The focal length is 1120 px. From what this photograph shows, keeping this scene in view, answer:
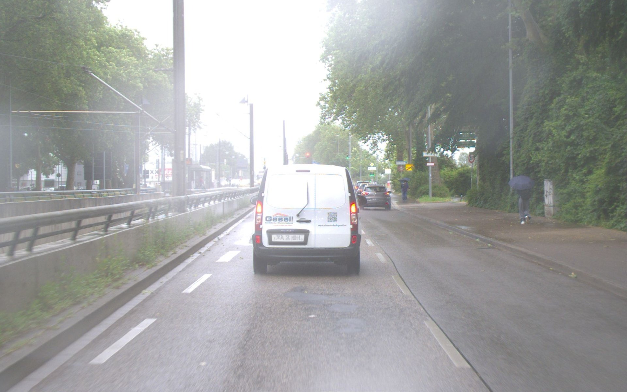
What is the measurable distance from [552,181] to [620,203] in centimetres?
1066

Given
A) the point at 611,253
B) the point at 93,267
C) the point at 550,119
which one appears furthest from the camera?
the point at 550,119

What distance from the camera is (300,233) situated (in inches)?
675

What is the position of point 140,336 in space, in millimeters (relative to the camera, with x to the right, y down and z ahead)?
(-1655, 1395, 10852)

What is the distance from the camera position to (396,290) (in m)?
15.4

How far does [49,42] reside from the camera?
72.8 m

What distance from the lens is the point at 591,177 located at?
36337 mm

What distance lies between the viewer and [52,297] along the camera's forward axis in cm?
1127

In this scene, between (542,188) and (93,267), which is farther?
(542,188)

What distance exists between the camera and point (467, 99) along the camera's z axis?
5389 cm

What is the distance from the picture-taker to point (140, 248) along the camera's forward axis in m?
17.8

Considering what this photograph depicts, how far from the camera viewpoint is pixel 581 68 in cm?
4323

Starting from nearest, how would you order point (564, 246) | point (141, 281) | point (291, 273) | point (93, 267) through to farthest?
point (93, 267), point (141, 281), point (291, 273), point (564, 246)

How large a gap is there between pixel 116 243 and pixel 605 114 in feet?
84.7

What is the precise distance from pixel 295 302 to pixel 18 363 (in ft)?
18.9

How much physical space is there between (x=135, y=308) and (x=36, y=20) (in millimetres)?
63157

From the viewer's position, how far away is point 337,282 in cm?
1675

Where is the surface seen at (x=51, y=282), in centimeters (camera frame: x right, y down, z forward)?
(-265, 92, 1143)

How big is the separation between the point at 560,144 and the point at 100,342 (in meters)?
29.6

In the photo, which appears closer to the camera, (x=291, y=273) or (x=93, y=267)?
(x=93, y=267)

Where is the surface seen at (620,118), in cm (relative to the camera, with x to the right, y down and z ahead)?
(1048, -249, 3792)

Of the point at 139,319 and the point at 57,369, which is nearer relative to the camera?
the point at 57,369

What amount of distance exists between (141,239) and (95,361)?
8.33m
